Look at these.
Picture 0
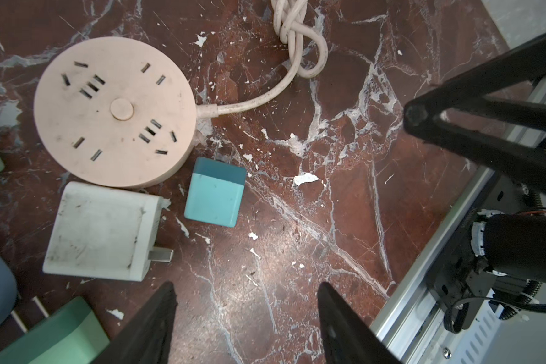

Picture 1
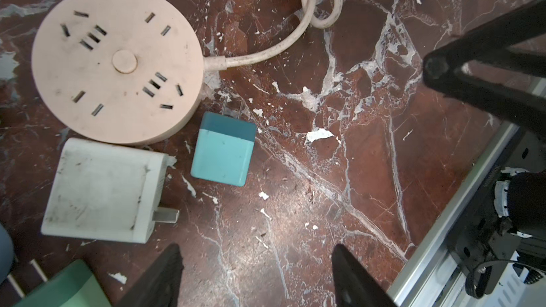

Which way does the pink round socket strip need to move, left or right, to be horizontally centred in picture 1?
right
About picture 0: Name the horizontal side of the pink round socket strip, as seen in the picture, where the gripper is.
right
